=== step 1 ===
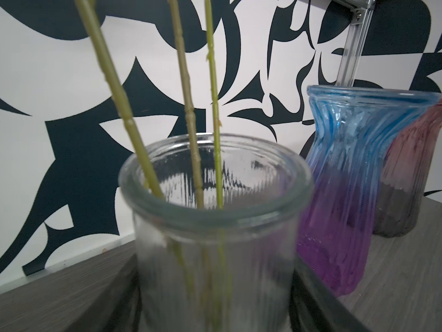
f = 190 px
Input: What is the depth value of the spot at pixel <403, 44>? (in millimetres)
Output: Approximately 477 millimetres
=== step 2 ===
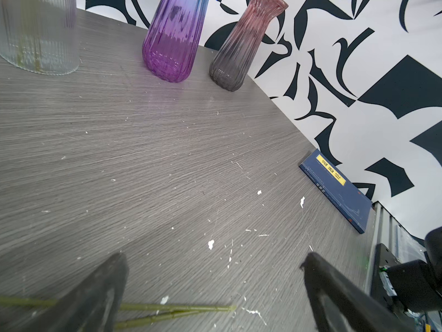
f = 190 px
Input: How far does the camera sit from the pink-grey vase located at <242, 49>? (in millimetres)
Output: Approximately 453 millimetres
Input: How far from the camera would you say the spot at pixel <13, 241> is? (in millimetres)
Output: Approximately 137 millimetres
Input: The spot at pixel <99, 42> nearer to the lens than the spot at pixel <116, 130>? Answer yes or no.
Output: No
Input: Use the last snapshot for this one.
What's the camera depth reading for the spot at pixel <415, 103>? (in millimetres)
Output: Approximately 497 millimetres
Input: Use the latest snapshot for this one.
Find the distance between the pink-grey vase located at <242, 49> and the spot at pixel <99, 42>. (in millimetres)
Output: Approximately 314 millimetres
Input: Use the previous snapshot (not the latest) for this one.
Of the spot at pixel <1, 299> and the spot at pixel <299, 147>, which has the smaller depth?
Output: The spot at pixel <1, 299>
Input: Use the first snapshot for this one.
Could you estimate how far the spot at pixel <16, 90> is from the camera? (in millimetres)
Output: Approximately 194 millimetres
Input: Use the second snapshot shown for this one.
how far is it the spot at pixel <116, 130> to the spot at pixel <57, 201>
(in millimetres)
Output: Approximately 111 millimetres
